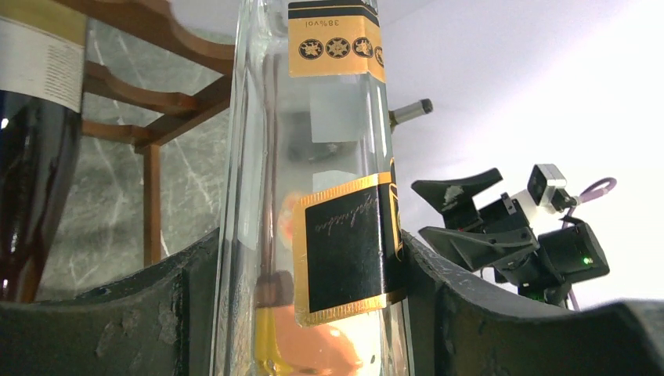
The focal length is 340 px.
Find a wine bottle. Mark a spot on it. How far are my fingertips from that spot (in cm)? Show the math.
Where the fingertips would meet: pixel (317, 229), depth: about 14.9 cm
Wine bottle: pixel (312, 265), depth: about 10.8 cm
Ahead = object depth - fingertip depth = 10.8 - 14.9 = -4.1 cm
Right of the fingertips: about 0.0 cm
Down from the fingertips: about 0.7 cm
Total distance = sqrt(ahead^2 + right^2 + down^2) = sqrt((-4.1)^2 + 0.0^2 + 0.7^2) = 4.2 cm
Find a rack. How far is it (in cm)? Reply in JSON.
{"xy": [187, 110], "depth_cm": 37.4}
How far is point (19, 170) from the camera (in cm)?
21.7
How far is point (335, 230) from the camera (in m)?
0.109
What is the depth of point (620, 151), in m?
0.696
